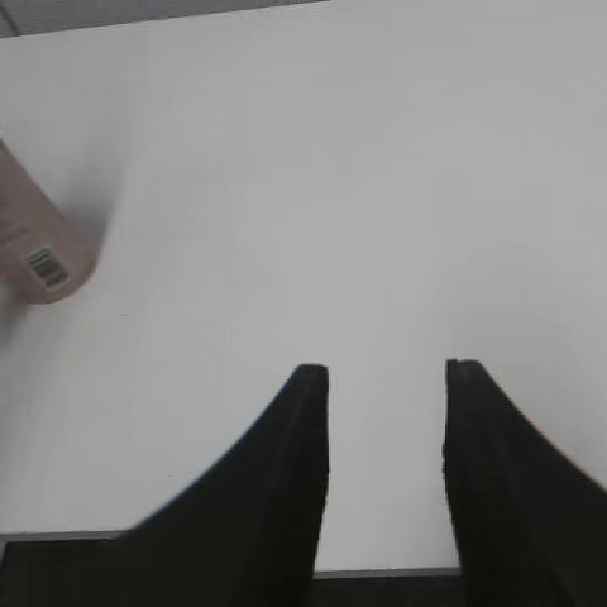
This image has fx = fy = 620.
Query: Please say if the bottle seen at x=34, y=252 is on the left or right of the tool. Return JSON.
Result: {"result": "left"}
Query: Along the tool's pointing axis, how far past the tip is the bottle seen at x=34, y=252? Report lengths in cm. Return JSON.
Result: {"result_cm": 31.3}
